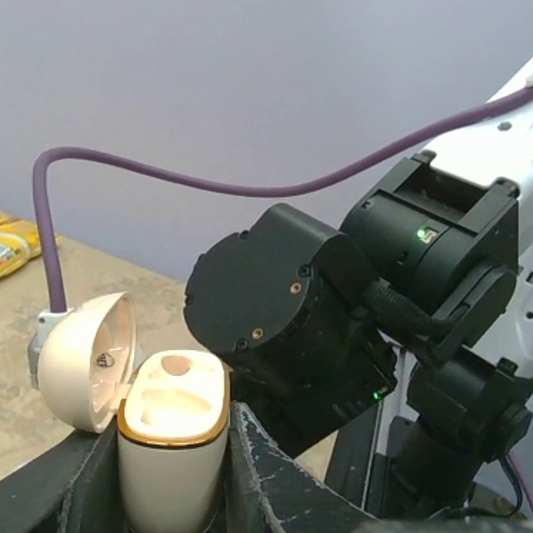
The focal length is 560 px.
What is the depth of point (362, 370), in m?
0.256
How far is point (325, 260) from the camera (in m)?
0.209
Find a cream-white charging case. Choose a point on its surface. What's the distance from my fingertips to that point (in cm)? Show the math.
Where the fingertips would meet: at (176, 421), depth ≈ 14.8 cm
Cream-white charging case: at (172, 406), depth ≈ 11.9 cm
Forward = object depth − fingertip depth = 11.9 − 14.8 = -2.9 cm
Right of the fingertips ≈ 0.1 cm
Down from the fingertips ≈ -0.8 cm
Straight-line distance = √(forward² + right² + down²) = √((-2.9)² + 0.1² + (-0.8)²) = 3.0 cm
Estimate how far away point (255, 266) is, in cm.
21.7
